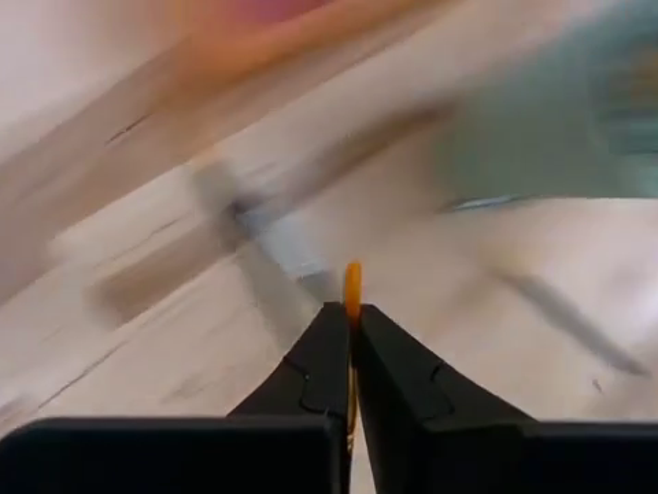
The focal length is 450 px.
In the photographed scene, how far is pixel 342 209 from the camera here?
0.221m

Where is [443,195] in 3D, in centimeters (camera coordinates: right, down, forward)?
(6.2, -2.8, 24.8)

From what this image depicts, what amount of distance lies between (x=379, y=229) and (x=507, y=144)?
0.071m

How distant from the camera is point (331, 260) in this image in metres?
0.218

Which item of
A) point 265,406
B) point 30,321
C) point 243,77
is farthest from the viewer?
point 243,77

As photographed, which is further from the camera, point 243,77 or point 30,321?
point 243,77

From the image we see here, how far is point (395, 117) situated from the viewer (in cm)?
23.4

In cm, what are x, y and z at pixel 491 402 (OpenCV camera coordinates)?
(2.2, 2.2, 6.2)

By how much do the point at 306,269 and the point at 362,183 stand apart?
5.3cm

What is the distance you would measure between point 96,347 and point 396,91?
0.188 m

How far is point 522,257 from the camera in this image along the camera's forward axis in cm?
27.3

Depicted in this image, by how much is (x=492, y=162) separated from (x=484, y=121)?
0.064 ft

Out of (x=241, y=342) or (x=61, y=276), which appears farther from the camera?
(x=241, y=342)

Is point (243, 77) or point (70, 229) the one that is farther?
point (243, 77)

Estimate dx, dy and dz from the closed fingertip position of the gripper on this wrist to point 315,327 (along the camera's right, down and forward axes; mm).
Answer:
(-7, -4, -21)

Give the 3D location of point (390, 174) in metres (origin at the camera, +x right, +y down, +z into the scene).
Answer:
(0.031, -0.037, 0.233)

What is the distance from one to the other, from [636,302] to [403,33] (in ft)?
0.813

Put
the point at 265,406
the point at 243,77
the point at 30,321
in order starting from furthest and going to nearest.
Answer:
1. the point at 243,77
2. the point at 30,321
3. the point at 265,406

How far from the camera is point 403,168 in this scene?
23.6cm

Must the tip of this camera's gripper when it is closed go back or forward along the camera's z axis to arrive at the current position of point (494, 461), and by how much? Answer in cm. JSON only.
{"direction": "back", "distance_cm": 7.1}

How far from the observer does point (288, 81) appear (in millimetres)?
208

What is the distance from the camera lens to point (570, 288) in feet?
0.958

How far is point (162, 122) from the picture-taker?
0.184 metres

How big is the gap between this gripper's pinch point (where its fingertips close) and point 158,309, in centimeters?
10.6

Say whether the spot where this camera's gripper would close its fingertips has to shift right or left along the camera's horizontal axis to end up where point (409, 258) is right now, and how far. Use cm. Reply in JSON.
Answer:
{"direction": "right", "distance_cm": 3.8}

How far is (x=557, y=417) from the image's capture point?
28.8cm
